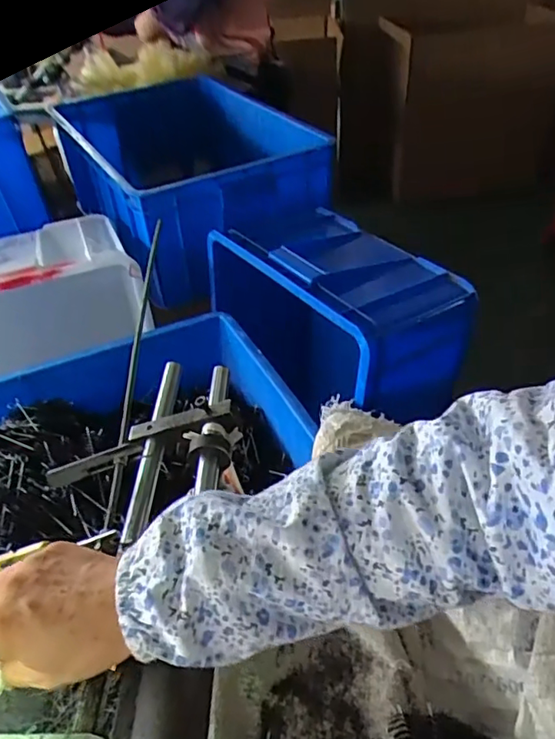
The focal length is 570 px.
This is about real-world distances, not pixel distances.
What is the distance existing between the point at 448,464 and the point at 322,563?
3.14 inches

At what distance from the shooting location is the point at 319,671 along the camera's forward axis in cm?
41.6

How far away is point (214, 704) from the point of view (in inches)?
15.00

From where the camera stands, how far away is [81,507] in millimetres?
679

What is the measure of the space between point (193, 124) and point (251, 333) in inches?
19.84

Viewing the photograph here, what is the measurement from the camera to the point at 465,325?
89.0cm

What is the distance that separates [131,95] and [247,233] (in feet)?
1.717

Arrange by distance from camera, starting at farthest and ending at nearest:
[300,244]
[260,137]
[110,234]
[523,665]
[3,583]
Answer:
[260,137]
[110,234]
[300,244]
[523,665]
[3,583]

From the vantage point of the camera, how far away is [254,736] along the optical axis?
38.0 centimetres

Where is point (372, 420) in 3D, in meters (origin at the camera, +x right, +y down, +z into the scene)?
(0.103, 0.055, 0.619)

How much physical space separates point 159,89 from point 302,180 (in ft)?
1.432

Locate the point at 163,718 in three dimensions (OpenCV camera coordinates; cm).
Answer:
(-5.8, 17.7, 28.9)

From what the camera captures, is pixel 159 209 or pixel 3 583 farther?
pixel 159 209

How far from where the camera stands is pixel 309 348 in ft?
3.498

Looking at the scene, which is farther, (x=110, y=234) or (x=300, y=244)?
(x=110, y=234)

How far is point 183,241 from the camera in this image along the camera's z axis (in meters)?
0.977

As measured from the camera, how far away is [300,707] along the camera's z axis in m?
0.396

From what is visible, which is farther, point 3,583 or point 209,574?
point 3,583

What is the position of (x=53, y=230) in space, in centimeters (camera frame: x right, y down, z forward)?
(-40.7, -25.4, 103.7)

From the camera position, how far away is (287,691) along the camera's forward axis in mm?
404

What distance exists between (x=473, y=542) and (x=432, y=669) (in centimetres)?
22.5

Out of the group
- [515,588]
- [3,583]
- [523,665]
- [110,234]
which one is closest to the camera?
[515,588]

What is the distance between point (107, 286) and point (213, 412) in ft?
1.855
